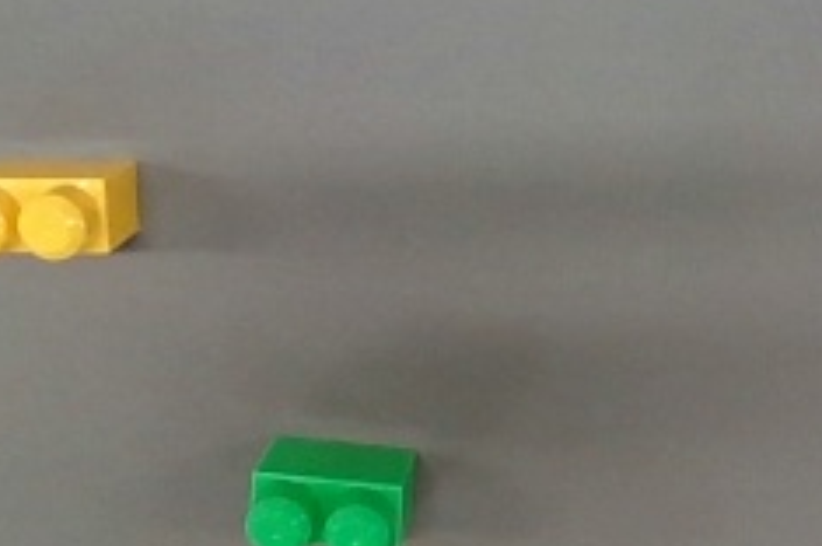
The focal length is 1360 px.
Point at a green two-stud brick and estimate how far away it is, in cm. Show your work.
Location: (330, 495)
Edge pixels: (251, 493), (411, 509)
Span in pixels = √((411 − 251)² + (509 − 493)²) = 161 px
Physical span ≈ 6.5 cm
Depth = focal length × physical span ÷ span in pixels = 1360 × 6.5 ÷ 161 = 54.9 cm
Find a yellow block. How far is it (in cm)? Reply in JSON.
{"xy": [40, 211], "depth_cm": 52.0}
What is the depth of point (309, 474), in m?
0.559
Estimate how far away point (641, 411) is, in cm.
58.9
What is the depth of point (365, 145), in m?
0.565
